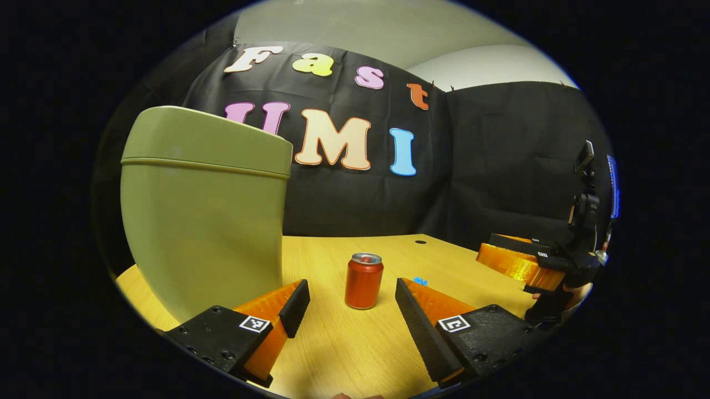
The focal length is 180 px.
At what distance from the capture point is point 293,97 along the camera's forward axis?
61.2 centimetres

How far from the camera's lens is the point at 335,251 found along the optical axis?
1.833ft

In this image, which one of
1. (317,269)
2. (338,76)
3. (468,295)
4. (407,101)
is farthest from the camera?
(407,101)

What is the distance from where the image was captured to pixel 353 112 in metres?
0.74

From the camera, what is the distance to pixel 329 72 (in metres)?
0.67

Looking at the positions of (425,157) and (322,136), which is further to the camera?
(425,157)

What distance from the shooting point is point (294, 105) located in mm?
617

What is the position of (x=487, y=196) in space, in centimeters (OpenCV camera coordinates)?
(70.3, -4.2, 74.1)

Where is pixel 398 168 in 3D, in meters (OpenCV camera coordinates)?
(0.218, -0.197, 0.835)

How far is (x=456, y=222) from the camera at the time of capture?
0.86m

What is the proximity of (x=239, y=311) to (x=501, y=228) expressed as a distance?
3.312 ft

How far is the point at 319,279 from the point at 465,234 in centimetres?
81.3

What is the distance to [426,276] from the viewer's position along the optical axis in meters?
0.40

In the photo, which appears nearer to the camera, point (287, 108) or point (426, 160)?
point (287, 108)

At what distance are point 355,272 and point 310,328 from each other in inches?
5.06

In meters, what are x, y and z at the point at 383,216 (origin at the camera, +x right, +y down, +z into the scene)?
(0.138, 0.069, 0.824)

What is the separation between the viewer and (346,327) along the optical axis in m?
0.20

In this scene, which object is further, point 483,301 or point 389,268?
point 389,268

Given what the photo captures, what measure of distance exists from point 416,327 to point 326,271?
355mm

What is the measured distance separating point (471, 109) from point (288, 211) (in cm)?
127.1

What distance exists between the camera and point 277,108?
587mm

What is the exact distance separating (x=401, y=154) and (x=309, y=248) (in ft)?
2.16

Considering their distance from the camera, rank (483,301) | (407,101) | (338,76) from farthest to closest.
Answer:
(407,101) > (338,76) > (483,301)
